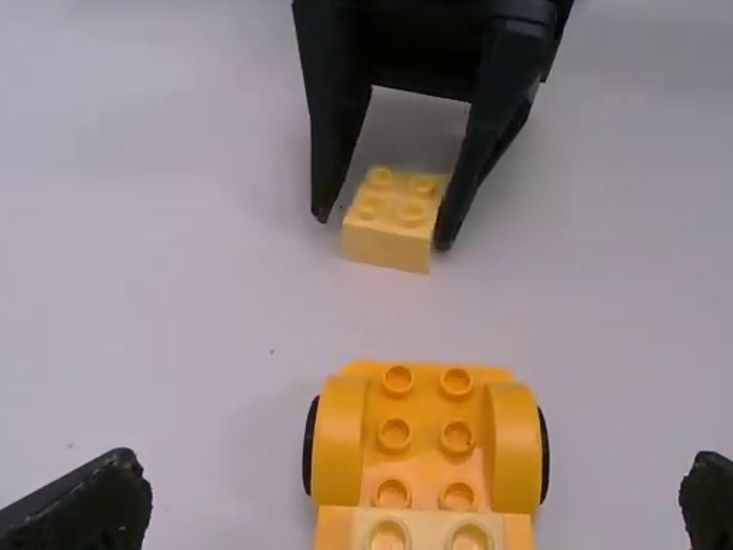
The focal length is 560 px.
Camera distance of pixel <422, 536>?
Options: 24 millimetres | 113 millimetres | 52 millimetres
113 millimetres
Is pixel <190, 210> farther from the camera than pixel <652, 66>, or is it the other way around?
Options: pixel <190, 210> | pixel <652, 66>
pixel <652, 66>
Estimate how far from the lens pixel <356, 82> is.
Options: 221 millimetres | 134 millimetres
221 millimetres
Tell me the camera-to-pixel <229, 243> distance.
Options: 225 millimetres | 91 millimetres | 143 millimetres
225 millimetres
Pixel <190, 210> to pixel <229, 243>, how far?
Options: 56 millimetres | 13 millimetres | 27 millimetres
27 millimetres
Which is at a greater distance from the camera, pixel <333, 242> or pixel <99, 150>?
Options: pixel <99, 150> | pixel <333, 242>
pixel <99, 150>
